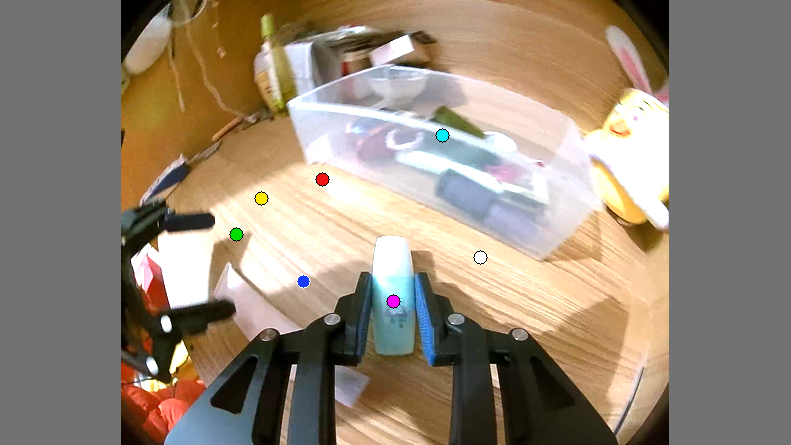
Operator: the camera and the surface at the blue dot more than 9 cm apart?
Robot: yes
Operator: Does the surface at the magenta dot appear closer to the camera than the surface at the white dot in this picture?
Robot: yes
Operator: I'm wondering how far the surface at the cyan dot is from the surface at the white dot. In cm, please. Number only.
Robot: 8.9
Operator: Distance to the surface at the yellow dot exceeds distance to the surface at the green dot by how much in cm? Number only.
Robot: 2.8
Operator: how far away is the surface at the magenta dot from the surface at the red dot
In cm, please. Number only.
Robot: 14.6
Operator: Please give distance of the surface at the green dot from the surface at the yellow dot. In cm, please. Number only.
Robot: 4.8
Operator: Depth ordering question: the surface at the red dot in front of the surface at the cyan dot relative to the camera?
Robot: no
